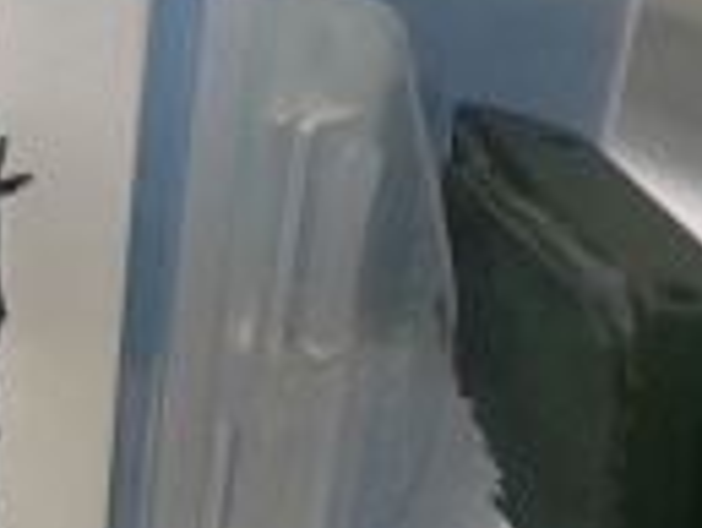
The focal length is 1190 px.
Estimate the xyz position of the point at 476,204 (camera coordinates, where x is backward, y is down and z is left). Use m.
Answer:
(-0.097, -0.005, -0.009)

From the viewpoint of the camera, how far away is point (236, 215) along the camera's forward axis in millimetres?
88

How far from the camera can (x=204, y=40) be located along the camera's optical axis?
0.081 metres

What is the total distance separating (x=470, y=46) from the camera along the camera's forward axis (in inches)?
4.39

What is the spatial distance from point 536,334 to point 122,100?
35 millimetres

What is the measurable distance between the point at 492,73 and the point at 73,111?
0.044m

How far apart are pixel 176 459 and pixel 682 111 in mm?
221

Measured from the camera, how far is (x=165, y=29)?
83 mm

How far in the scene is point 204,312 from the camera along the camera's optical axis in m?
0.089

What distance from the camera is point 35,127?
4.14 inches

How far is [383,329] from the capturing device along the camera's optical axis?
109 millimetres

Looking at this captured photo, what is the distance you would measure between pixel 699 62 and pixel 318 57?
224mm

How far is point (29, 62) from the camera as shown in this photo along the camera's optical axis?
104mm

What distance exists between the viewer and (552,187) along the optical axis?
0.091 metres

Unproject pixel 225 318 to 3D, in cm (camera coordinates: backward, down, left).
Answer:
(-9.1, 0.4, 1.0)

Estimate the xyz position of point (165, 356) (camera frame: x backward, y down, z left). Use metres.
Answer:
(-0.089, 0.007, 0.014)

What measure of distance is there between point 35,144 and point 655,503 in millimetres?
59
